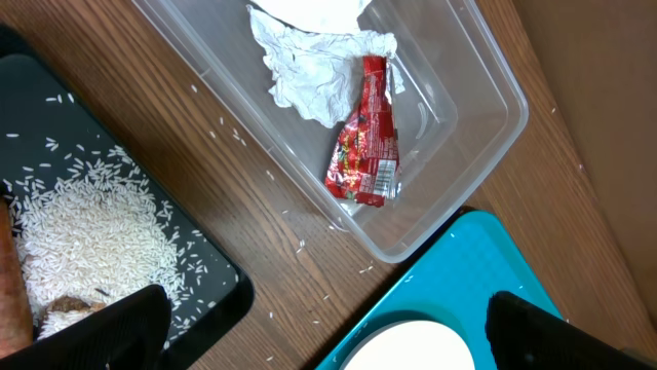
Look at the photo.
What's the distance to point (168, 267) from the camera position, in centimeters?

~28.3 centimeters

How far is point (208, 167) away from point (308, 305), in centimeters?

~16.6 centimeters

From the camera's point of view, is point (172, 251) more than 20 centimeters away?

Yes

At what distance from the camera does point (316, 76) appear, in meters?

~0.302 meters

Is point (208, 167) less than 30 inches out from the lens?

Yes

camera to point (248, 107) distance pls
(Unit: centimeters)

~22.2 centimeters

